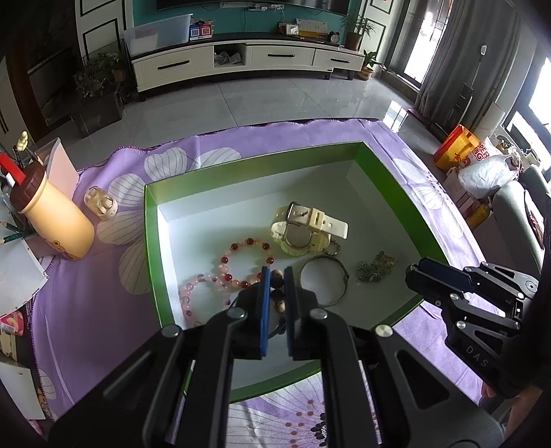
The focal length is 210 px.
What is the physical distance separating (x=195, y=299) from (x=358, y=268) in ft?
0.619

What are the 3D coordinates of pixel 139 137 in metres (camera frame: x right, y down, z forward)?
(-0.801, -0.478, 0.992)

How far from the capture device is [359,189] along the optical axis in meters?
0.295

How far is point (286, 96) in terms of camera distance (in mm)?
1346

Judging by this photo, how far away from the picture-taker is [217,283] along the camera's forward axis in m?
0.210

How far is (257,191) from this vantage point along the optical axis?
26.3 centimetres

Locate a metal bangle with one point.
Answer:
[324, 281]

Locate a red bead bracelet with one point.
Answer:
[246, 262]

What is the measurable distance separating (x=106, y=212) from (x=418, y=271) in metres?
0.363

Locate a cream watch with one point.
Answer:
[303, 227]

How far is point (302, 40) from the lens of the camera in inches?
49.44

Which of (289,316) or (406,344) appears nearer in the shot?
(406,344)

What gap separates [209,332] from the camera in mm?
66

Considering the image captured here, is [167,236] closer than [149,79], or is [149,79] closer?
[167,236]

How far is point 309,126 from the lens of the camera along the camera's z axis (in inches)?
15.27

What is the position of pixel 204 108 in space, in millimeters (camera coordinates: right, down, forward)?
(-459, -702, 1169)

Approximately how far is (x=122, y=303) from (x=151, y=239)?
0.335ft

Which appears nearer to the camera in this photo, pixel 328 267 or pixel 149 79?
pixel 328 267

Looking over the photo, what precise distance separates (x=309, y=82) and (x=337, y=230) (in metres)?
1.818

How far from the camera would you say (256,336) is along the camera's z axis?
0.232 ft
